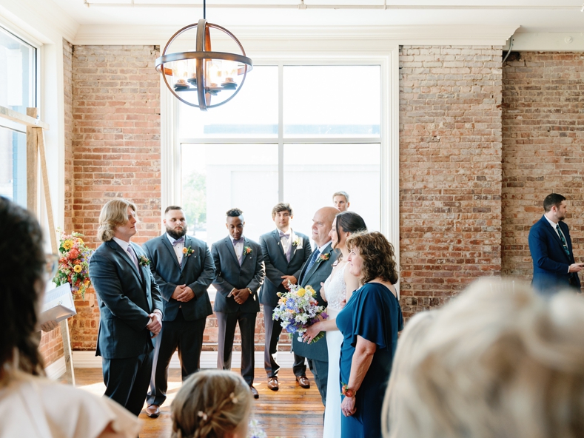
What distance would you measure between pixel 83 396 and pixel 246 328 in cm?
416

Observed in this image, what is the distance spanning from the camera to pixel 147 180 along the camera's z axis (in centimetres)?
565

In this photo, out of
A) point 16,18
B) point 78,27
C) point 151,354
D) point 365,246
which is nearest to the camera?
point 365,246

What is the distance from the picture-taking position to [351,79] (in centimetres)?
594

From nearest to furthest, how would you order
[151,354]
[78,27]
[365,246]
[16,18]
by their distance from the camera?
[365,246] → [151,354] → [16,18] → [78,27]

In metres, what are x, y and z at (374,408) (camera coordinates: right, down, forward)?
(0.42, 0.97, 2.62)

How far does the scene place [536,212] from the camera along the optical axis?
19.6ft

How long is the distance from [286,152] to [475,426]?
5.54 m

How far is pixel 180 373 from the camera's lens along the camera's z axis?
556 cm

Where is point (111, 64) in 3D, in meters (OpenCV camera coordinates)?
(-2.01, -1.72, 5.58)

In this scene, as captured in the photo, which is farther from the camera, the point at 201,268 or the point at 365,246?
the point at 201,268

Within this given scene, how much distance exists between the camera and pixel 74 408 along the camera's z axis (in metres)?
0.89

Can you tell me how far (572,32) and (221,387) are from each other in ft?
20.1

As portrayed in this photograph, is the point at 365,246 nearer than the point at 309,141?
Yes

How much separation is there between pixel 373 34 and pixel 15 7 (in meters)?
3.58

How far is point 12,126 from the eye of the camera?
477cm

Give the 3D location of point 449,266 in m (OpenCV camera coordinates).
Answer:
(1.77, 0.54, 5.72)

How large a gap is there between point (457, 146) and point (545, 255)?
1482mm

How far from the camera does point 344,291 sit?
3066mm

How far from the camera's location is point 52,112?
522 cm

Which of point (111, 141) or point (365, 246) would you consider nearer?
point (365, 246)

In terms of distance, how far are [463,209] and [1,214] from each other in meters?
5.39

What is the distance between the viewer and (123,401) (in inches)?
128
